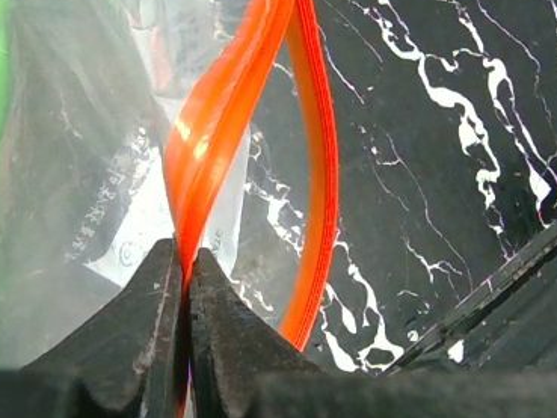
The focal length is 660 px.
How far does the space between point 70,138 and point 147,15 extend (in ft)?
0.25

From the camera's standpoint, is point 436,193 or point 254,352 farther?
point 436,193

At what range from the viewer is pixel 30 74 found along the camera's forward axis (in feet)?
0.95

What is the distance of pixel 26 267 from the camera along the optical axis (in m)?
0.28

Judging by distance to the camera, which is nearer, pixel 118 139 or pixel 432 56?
pixel 118 139

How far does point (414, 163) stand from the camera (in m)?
0.39

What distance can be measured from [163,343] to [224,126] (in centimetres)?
5.3

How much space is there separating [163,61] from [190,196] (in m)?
0.22

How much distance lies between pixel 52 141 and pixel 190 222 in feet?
0.64

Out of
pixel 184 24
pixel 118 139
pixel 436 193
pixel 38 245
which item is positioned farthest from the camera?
pixel 436 193

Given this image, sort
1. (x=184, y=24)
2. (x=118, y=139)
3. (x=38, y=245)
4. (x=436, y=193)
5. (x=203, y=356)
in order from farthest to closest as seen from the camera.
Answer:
(x=436, y=193) > (x=184, y=24) > (x=118, y=139) > (x=38, y=245) > (x=203, y=356)

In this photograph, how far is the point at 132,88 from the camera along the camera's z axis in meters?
0.31

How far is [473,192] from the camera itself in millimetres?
410

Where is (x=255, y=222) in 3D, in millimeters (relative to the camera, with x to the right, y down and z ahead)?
(-13, 7, 342)

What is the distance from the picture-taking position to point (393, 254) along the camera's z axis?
1.244 feet

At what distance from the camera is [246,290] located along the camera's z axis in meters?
0.34

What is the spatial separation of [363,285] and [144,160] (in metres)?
0.14

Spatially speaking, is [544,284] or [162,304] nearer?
[162,304]

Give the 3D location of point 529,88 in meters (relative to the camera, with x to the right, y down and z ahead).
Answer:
(0.160, -0.079, 0.440)

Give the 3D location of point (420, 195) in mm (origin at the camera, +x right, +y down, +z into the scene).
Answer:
(81, -8, 392)

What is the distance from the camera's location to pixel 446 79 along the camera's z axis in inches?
16.13

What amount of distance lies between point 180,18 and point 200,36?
0.045 feet

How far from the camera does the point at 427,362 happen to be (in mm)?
382
